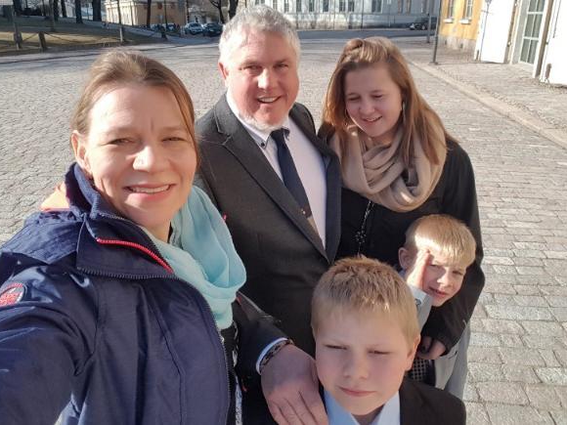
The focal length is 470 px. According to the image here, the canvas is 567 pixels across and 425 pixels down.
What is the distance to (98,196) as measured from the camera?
1179mm

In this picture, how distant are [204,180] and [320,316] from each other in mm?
774

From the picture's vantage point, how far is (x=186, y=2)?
65252mm

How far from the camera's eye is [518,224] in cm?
556

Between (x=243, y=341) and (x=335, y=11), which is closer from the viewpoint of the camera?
(x=243, y=341)

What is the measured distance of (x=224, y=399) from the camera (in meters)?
1.31

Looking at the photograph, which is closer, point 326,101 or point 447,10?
point 326,101

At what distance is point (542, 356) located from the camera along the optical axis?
3.33m

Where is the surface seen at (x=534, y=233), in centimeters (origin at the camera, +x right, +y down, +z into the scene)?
(281, 23, 534)

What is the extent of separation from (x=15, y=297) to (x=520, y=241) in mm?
5167

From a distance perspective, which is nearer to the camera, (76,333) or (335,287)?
(76,333)

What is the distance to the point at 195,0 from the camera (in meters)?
75.8

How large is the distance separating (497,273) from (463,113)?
745 centimetres

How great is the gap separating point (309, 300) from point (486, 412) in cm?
149

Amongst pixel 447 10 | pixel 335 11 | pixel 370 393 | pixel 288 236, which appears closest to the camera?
pixel 370 393

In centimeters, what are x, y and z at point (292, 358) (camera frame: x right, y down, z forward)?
(3, 48, 154)

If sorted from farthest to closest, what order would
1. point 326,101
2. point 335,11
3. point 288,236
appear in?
1. point 335,11
2. point 326,101
3. point 288,236

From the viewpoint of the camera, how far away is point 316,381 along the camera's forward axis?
4.82ft

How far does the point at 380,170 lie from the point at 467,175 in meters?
0.42

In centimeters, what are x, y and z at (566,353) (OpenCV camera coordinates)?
(199, 99, 336)

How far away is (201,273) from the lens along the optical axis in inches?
54.6

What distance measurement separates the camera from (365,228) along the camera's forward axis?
2280mm

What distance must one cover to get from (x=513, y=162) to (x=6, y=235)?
7.34m
